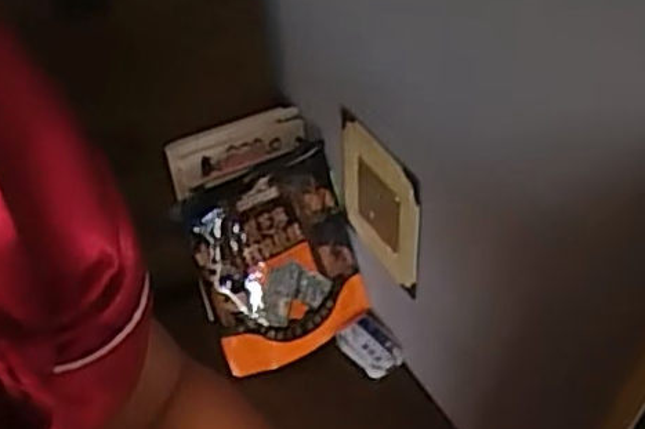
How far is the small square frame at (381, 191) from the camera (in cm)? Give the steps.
Opposite edges: (341, 108), (415, 296)
Real span ≈ 24.8 cm
Apparent span = √((415 − 341)² + (296 − 108)²) = 202 px
Focal length ≈ 830 px
Distance from the camera = focal length × real span ÷ apparent span = 830 × 24.8 ÷ 202 = 101.9 cm
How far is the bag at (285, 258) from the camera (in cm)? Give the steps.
Opposite edges: (246, 171), (308, 356)
Real span ≈ 25.7 cm
Apparent span = √((308 − 246)² + (356 − 171)²) = 195 px
Distance from the camera = focal length × real span ÷ apparent span = 830 × 25.7 ÷ 195 = 109.4 cm
